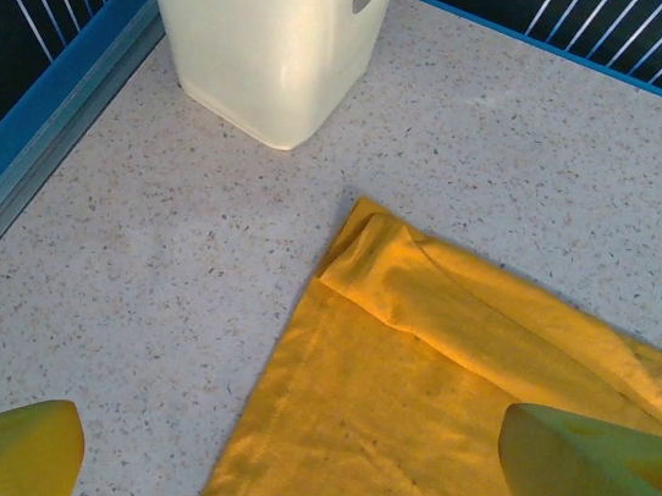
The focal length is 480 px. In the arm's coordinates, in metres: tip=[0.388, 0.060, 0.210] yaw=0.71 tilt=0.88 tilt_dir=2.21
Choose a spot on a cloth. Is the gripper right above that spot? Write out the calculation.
Cloth: pixel (362, 445)
Spot straight below the gripper: (262, 446)
Gap right in the picture ≈ 0.058 m
Gap up in the picture ≈ 0.002 m
Picture right, in the arm's axes = (cos(yaw), sin(yaw)) = (cos(0.71), sin(0.71)) = (0.758, 0.652)
Picture up, in the arm's axes = (-sin(yaw), cos(yaw)) = (-0.652, 0.758)
Move = gap right × picture right + gap up × picture up = 0.058 × (0.758, 0.652) + 0.002 × (-0.652, 0.758) = (0.043, 0.039) m
New position = tip + move = (0.388, 0.060) + (0.043, 0.039) = (0.431, 0.099) m
Distance to move = √(0.043² + 0.039²) = 0.058 m
Lined up (within 0.02 m)? 0.058 ≥ 0.02, so no
